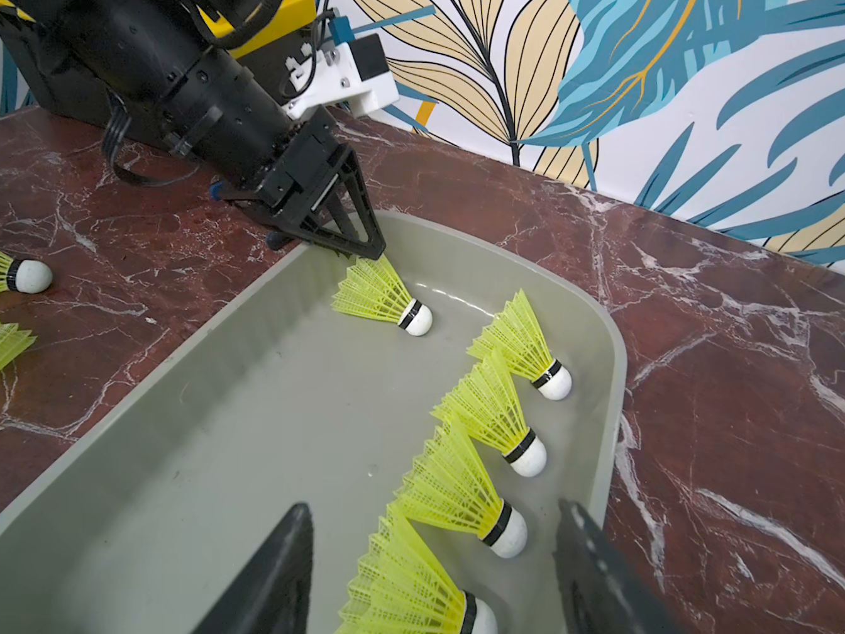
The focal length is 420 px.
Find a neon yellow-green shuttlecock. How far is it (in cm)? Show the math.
Location: (516, 335)
Opposite edges: (493, 320), (571, 386)
Apparent size = sqrt((571 - 493)^2 + (386 - 320)^2) = 102 px
Real size: about 7.6 cm
Distance = focal length * real size / apparent size = 420 * 7.6 / 102 = 31.3 cm
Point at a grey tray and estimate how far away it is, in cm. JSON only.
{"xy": [281, 411], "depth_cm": 30.8}
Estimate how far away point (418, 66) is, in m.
0.588
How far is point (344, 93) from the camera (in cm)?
29.2
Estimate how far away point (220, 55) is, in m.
0.237
